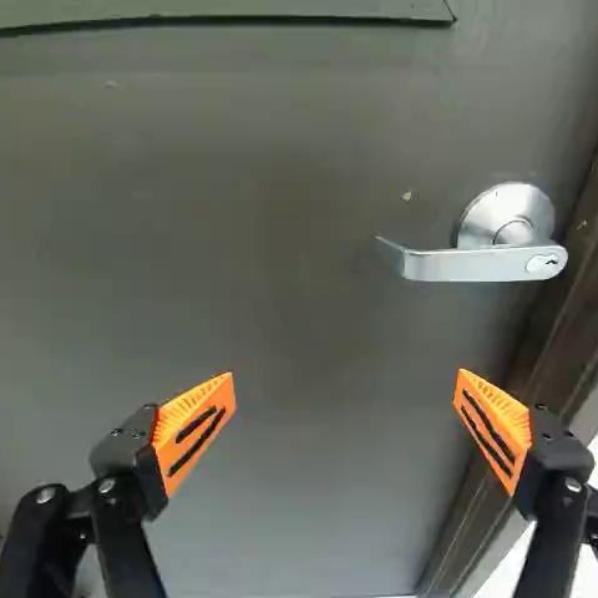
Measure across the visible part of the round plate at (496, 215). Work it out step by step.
Physical size ~ 8.2 cm
Edges: (461, 217), (554, 212)
Apparent size = sqrt((554 - 461)**2 + (217 - 212)**2) = 93 px
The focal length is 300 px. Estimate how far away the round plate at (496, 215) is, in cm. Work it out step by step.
Depth = focal length * physical size / apparent size = 300 * 8.2 / 93 = 26.5 cm
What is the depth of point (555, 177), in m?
0.249
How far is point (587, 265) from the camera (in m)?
0.256
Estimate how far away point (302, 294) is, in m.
0.301
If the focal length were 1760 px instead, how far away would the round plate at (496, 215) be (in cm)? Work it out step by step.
Depth = focal length * physical size / apparent size = 1760 * 8.2 / 93 = 155.2 cm
